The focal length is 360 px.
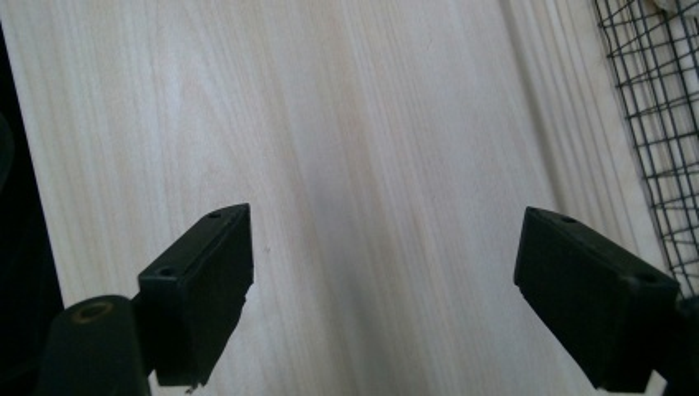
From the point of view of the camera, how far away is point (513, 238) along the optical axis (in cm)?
14.8

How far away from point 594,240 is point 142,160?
157mm

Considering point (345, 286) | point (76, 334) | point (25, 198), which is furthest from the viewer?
point (25, 198)

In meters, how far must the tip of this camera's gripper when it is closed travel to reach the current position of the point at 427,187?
0.045

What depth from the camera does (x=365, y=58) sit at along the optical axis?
0.495 feet

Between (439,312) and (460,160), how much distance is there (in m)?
0.063

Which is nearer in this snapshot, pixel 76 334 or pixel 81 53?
pixel 76 334

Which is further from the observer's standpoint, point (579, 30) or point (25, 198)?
point (25, 198)

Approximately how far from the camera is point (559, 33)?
0.500 ft

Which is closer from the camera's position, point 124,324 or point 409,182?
point 124,324

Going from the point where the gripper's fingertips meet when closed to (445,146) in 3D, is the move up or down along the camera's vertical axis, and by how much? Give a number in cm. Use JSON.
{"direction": "up", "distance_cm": 2.8}

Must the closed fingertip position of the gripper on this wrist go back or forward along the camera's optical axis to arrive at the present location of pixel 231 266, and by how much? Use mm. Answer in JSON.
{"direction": "back", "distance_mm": 28}

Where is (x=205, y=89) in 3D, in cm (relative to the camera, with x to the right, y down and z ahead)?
(-6.0, -4.5, 14.9)

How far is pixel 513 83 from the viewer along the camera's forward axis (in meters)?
0.151

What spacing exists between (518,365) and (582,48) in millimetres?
136

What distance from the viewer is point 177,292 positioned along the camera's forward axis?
62mm

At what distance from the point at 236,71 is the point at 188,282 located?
11.1 cm

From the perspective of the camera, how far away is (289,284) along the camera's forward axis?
0.480ft

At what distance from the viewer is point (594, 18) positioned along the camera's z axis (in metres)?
0.153

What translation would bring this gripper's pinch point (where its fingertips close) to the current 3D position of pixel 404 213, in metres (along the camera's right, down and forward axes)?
(0.014, 0.000, 0.036)

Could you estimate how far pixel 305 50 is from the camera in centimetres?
15.1

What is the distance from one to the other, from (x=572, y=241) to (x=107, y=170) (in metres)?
0.164

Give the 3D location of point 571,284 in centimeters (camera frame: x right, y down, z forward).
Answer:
(4.8, 1.9, 7.7)

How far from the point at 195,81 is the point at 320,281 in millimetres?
98

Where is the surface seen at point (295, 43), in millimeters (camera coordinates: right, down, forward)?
(-22, -65, 151)

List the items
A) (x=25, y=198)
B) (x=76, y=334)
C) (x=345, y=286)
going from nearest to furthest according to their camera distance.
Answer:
(x=76, y=334) → (x=345, y=286) → (x=25, y=198)

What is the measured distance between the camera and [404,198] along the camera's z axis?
14.8 centimetres
